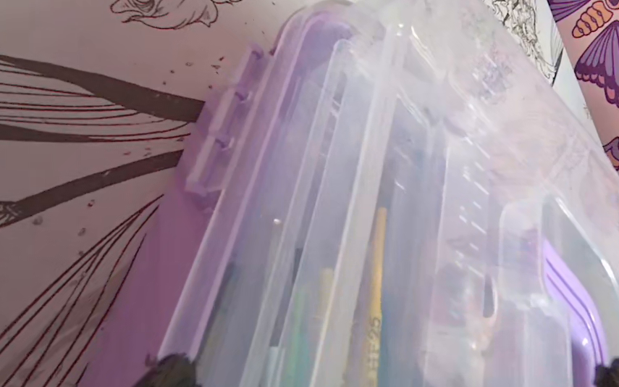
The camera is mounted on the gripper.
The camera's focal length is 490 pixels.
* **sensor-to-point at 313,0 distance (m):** 0.28
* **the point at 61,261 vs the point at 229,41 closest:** point at 61,261
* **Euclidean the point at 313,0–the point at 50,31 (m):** 0.14
